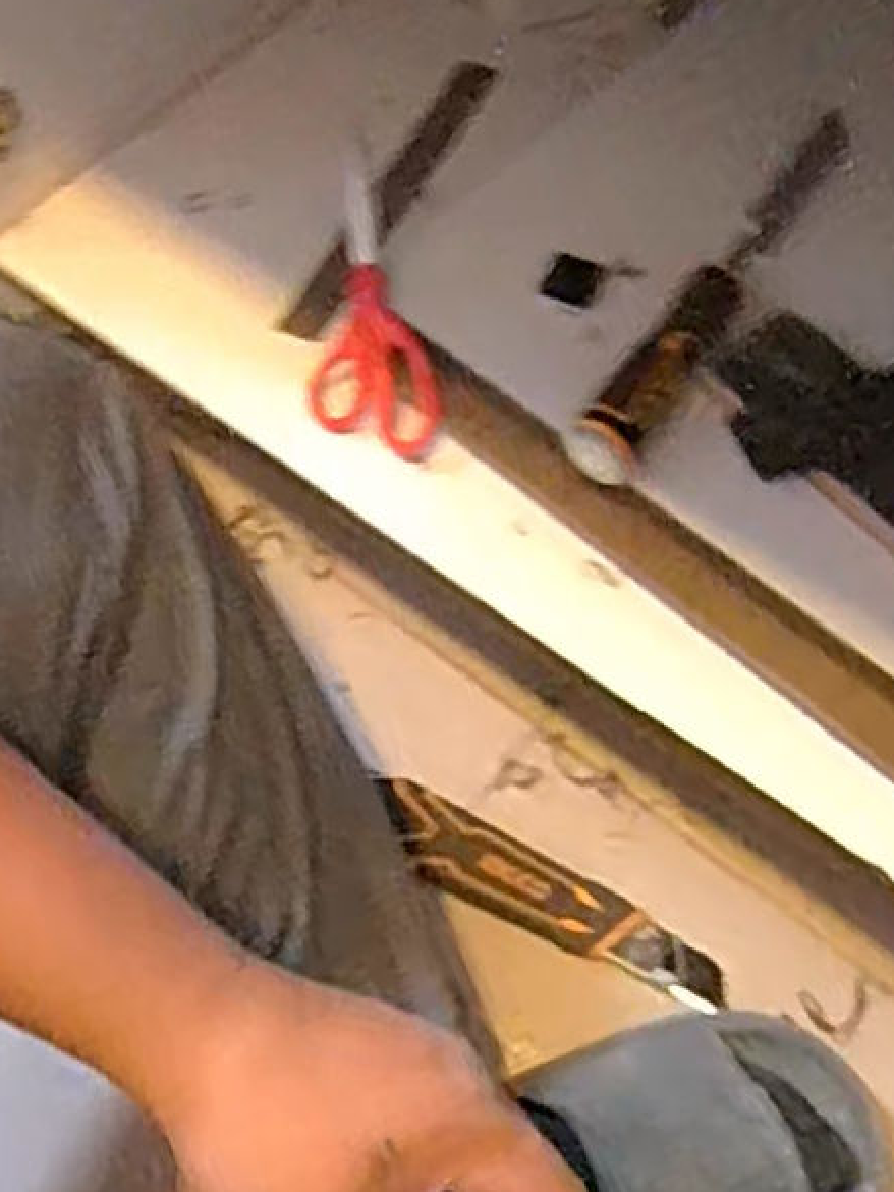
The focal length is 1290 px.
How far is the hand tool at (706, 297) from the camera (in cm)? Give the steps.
Opposite edges: (832, 110), (587, 478)
Actual size across the line of sight ≈ 22.7 cm
Size in the image = √((832 − 587)² + (478 − 110)²) = 442 px
Depth = focal length × actual size / size in the image = 1290 × 22.7 / 442 = 66.3 cm
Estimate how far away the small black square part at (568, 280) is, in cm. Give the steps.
Opposite edges: (545, 272), (601, 292)
Actual size across the line of sight ≈ 3.2 cm
Size in the image = √((601 − 545)² + (292 − 272)²) = 59 px
Depth = focal length × actual size / size in the image = 1290 × 3.2 / 59 = 70.0 cm
